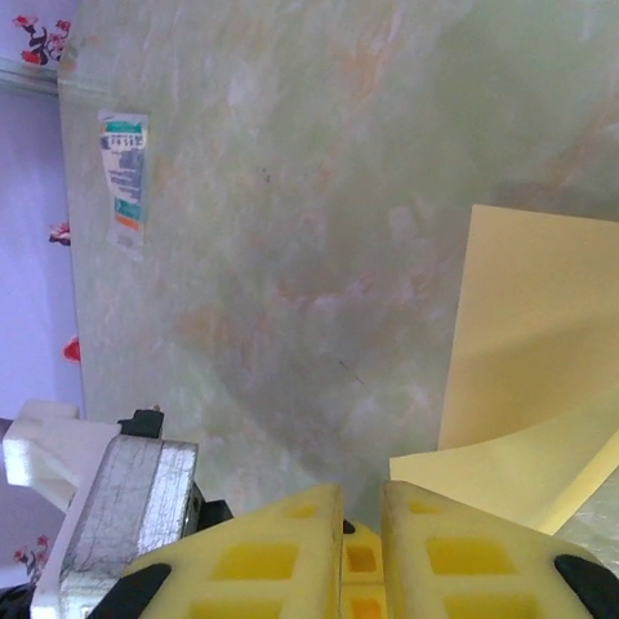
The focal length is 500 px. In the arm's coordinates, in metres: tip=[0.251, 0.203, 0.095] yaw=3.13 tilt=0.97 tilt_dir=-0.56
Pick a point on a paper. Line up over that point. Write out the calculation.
Paper: pixel (582, 350)
Going straight down, the gripper lands at: (583, 433)
Offset right in the picture ≈ 0.001 m
Offset up in the picture ≈ 0.024 m
Picture right, in the arm's axes = (cos(yaw), sin(yaw)) = (cos(3.13), sin(3.13)) = (-1.000, 0.012)
Picture up, in the arm's axes = (-sin(yaw), cos(yaw)) = (-0.012, -1.000)
Move = offset right × picture right + offset up × picture up = 0.001 × (-1.000, 0.012) + 0.024 × (-0.012, -1.000) = (-0.001, -0.024) m
Target = tip + move = (0.251, 0.203) + (-0.001, -0.024) = (0.250, 0.179) m
Length of the move = √((-0.001)² + (-0.024)²) = 0.024 m
Already lined up (within 0.02 m)? 0.024 ≥ 0.02, so no
